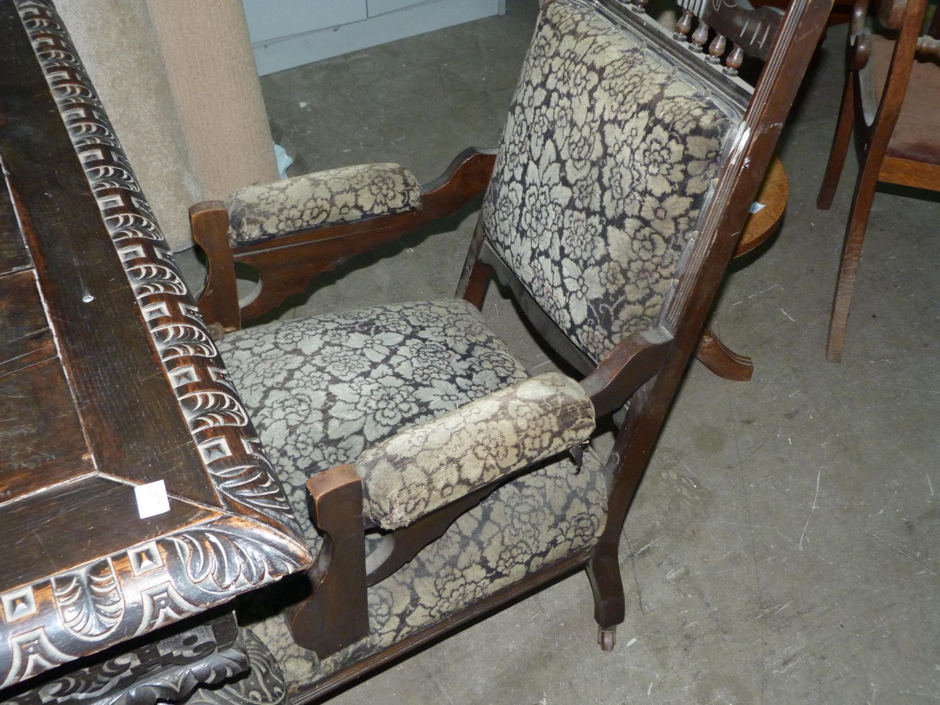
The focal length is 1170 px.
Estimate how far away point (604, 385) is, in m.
1.583
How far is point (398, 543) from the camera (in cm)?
152.3
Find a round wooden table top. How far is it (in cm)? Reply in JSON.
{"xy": [769, 210], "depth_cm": 219.3}
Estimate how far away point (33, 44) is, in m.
1.772
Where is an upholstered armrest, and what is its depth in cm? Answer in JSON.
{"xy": [472, 447], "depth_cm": 147.9}
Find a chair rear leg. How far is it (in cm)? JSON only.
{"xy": [852, 257], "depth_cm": 253.8}
